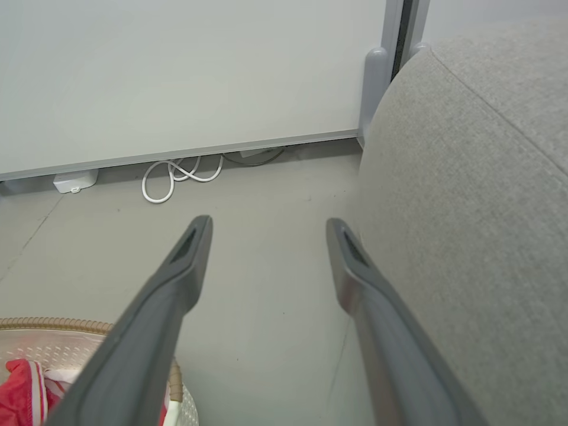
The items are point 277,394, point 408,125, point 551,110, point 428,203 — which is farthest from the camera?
point 277,394

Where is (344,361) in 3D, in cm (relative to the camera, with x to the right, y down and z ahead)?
(8.1, 19.9, 38.7)

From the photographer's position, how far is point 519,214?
0.441 feet

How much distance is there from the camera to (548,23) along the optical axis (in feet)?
0.705

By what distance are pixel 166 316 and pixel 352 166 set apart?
0.633 meters

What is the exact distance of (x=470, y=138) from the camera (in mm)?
174

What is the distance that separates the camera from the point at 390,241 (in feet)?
0.850

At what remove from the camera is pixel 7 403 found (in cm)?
26.8

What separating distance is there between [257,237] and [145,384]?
0.489 m

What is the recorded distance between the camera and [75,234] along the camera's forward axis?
0.587 metres

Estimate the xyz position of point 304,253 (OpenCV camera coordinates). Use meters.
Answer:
(0.035, 0.072, 0.512)

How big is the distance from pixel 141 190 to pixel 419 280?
64.4 cm

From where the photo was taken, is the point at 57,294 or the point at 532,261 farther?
the point at 57,294

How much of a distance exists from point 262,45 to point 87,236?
1.675 ft

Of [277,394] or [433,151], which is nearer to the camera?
[433,151]

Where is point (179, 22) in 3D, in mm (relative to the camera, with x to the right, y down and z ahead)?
(-171, -313, 458)

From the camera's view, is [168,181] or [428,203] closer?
[428,203]

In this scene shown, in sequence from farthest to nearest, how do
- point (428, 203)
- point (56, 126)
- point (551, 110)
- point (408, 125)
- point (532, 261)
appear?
point (56, 126), point (408, 125), point (428, 203), point (551, 110), point (532, 261)

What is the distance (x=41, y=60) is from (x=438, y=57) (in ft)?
2.046

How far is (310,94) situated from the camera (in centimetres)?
56.6

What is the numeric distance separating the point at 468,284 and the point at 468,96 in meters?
0.122

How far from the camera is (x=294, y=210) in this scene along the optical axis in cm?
58.4

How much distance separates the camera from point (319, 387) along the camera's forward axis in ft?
1.208
